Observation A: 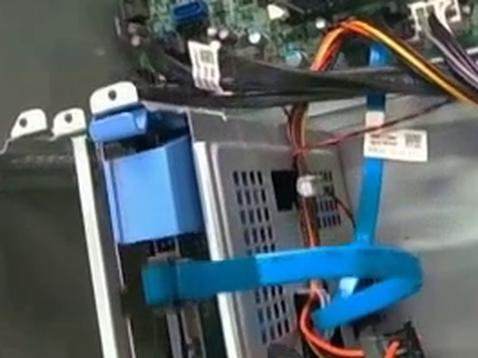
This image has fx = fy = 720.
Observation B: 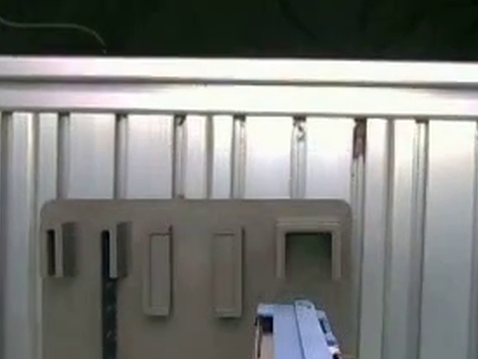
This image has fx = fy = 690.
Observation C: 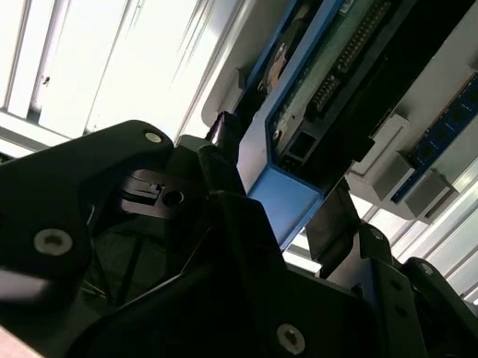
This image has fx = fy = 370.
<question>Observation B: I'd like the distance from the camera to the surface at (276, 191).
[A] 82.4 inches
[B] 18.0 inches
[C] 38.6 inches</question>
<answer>B</answer>
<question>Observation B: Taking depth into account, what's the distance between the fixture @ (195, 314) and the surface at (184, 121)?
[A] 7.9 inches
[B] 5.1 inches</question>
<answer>B</answer>
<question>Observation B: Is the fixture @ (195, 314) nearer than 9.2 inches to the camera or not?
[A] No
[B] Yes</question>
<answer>A</answer>
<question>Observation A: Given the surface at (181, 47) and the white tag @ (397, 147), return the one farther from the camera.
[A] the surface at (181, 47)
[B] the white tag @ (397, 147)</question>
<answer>A</answer>
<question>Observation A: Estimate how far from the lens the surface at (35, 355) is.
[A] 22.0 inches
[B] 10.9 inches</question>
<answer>B</answer>
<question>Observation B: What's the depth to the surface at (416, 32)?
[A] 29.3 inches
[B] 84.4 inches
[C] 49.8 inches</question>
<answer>C</answer>
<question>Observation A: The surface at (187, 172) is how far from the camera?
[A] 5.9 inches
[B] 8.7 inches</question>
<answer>B</answer>
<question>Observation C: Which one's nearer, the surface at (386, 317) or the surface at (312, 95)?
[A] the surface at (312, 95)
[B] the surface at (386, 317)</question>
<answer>B</answer>
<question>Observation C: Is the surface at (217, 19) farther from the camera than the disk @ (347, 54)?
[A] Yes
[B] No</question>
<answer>A</answer>
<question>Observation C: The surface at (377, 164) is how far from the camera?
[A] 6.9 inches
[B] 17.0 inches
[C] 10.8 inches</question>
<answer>C</answer>
